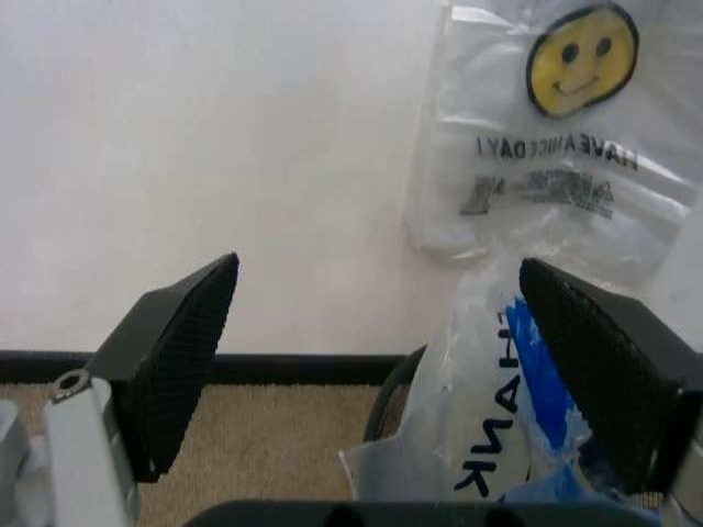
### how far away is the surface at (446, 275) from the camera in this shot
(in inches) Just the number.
20.3

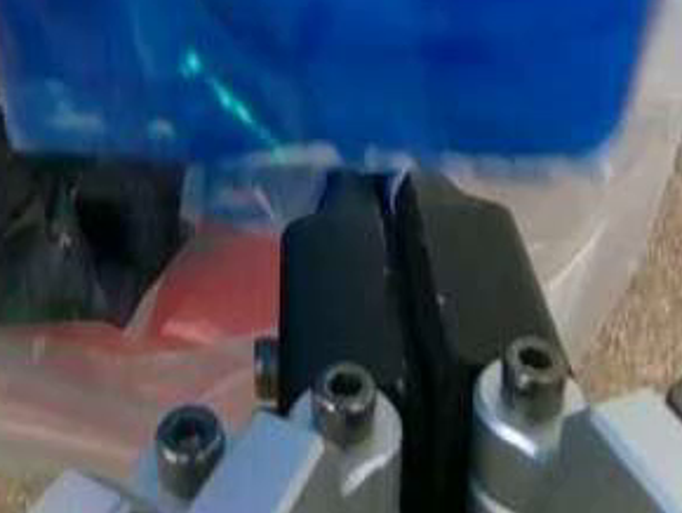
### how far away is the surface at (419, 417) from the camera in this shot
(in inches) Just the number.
3.9

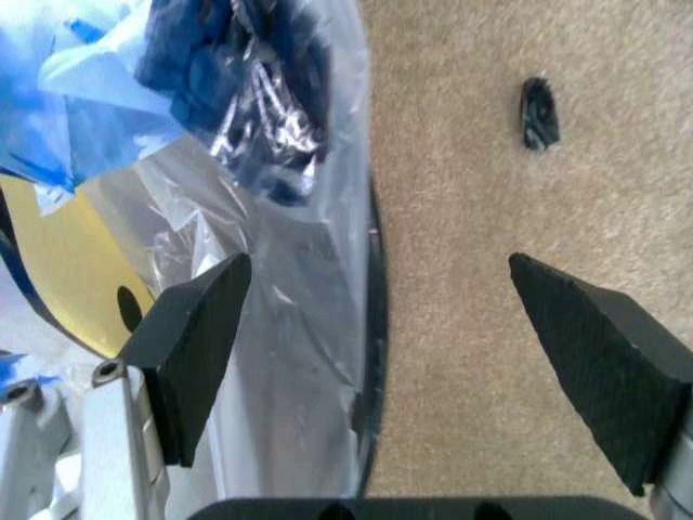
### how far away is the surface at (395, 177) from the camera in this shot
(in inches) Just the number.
14.7

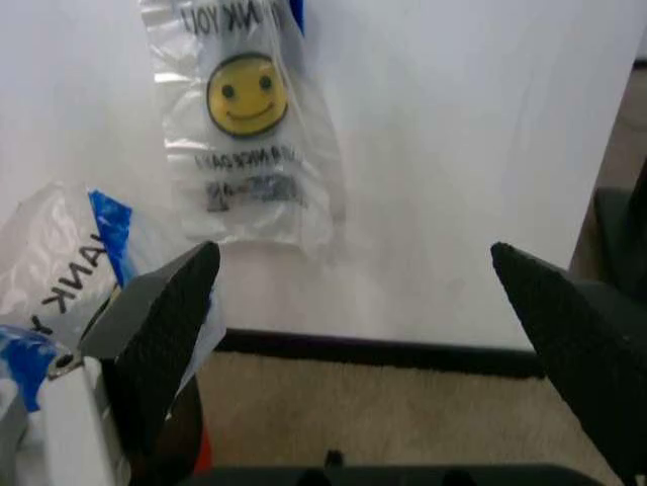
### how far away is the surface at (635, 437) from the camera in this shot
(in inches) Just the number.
2.7

